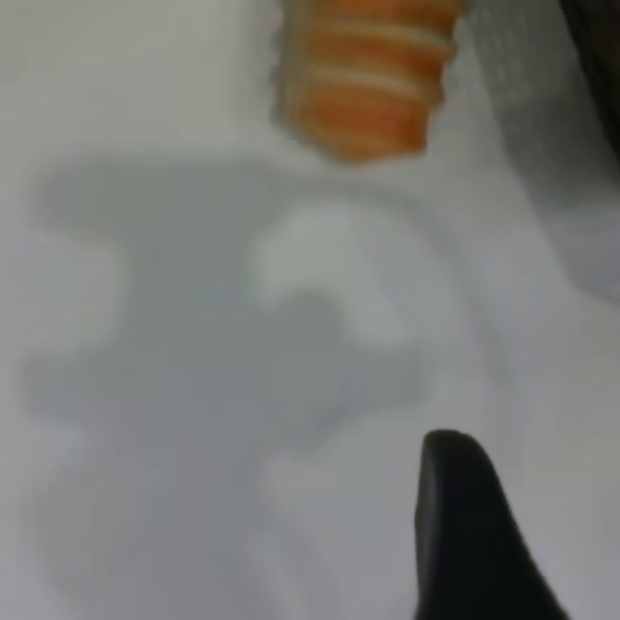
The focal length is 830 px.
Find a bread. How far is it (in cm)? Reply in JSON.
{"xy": [369, 48], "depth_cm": 29.0}
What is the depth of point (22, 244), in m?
0.327
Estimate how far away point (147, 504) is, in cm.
34.0
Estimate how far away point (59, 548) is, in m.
0.339
